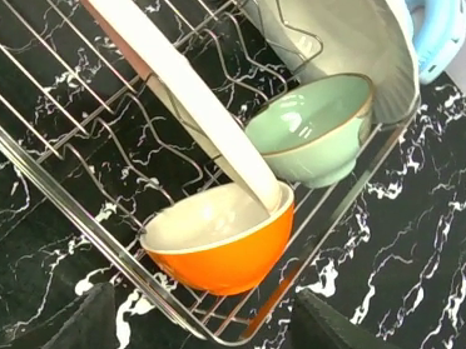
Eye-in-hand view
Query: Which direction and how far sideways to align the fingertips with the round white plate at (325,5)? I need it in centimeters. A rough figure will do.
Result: Right by 10 cm
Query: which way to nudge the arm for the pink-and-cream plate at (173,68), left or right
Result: Left
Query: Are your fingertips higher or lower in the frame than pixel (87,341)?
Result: Higher
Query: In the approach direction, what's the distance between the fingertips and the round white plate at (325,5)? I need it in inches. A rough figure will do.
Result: 12 in
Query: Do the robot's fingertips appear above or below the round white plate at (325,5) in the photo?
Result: Below
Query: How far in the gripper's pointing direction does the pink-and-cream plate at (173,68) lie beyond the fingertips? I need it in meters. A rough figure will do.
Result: 0.14 m
